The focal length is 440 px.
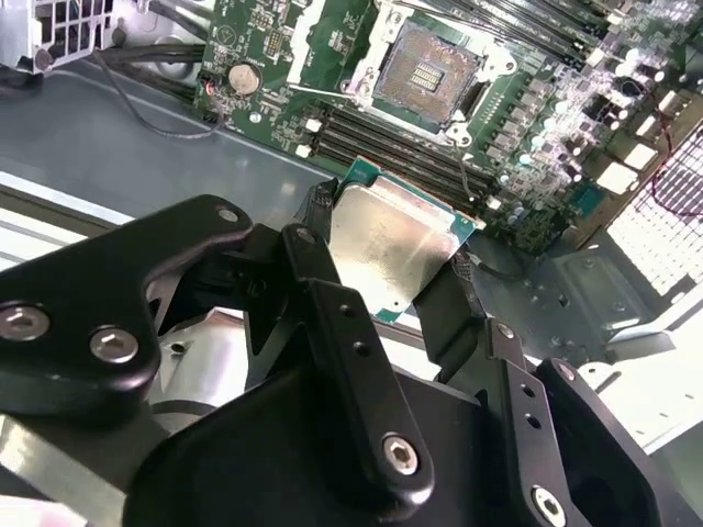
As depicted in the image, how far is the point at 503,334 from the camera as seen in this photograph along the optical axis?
122mm

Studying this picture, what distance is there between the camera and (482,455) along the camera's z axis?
0.265 feet

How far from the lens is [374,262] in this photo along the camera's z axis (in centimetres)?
15.2

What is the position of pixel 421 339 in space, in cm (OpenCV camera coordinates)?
(3.8, 4.2, 22.9)

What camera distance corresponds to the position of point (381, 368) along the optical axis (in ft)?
0.26

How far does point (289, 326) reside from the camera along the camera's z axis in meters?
0.10

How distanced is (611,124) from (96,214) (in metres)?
0.32

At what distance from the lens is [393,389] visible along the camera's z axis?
0.246 feet

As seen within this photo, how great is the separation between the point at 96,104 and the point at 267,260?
0.24 metres

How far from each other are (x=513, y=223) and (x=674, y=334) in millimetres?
146

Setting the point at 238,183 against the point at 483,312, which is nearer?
the point at 483,312

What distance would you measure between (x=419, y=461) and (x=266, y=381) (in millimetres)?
29

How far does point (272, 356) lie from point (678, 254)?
0.875 ft

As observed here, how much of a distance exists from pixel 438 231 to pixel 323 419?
0.09 meters

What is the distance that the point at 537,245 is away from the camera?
0.37 meters

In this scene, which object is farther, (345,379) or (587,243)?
(587,243)

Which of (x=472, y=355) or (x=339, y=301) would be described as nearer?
(x=339, y=301)

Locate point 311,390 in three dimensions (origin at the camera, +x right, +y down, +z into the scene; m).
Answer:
(-0.007, 0.023, 0.077)

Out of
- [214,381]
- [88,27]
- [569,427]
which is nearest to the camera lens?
[569,427]

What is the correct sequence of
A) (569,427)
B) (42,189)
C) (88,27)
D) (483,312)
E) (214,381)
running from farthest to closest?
(214,381) > (88,27) > (42,189) > (483,312) > (569,427)

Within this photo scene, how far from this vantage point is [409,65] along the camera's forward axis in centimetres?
28.7

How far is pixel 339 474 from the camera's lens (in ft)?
0.21

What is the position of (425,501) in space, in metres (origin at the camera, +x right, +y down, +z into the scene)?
(0.011, 0.034, 0.061)
